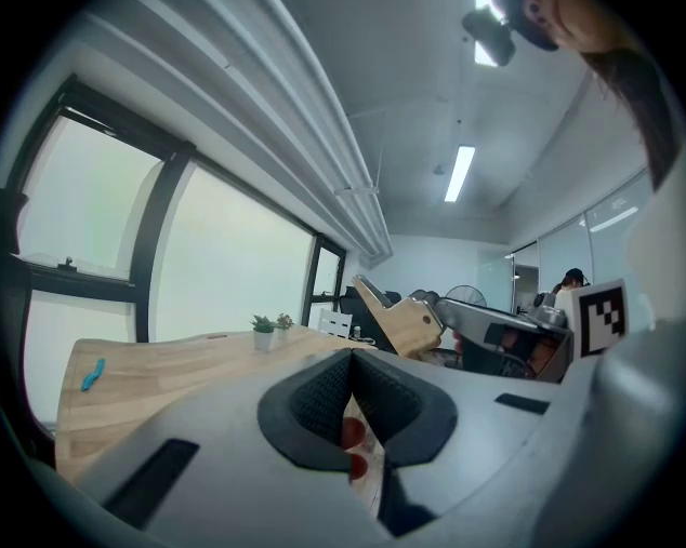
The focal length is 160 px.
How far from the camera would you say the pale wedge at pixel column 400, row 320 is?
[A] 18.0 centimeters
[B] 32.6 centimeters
A

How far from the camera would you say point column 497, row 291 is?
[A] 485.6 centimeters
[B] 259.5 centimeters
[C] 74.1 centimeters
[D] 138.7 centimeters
B

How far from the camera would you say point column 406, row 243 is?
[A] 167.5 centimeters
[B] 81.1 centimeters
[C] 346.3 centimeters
C

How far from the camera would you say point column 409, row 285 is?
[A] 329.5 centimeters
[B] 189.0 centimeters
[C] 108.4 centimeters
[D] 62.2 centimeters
A

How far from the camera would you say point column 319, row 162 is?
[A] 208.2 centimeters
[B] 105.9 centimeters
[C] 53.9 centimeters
B

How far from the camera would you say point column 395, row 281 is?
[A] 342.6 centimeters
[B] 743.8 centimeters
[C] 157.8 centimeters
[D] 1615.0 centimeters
A

